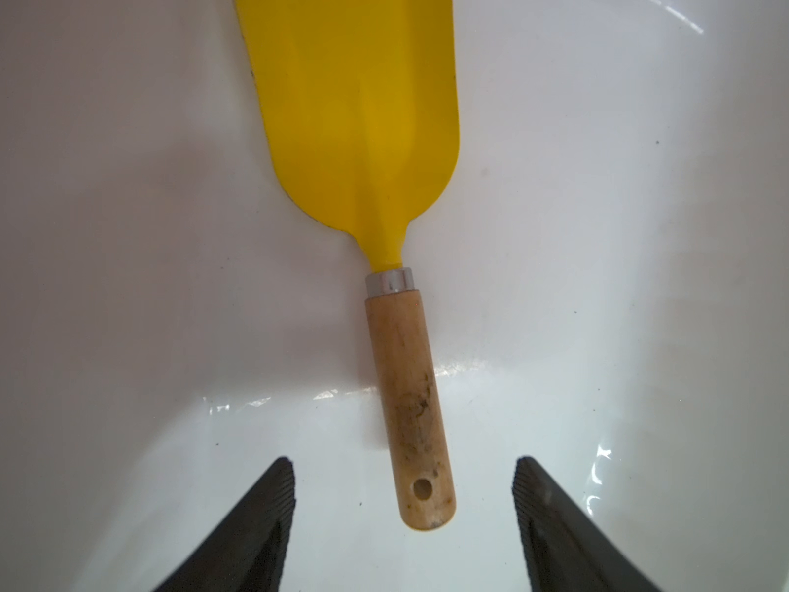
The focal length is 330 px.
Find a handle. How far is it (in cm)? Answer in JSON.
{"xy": [393, 305], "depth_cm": 11.9}
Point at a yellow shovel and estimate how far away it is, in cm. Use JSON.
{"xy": [350, 62], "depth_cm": 10.4}
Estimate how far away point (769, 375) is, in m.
0.130
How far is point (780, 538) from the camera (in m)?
0.123
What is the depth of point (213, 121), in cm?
11.5
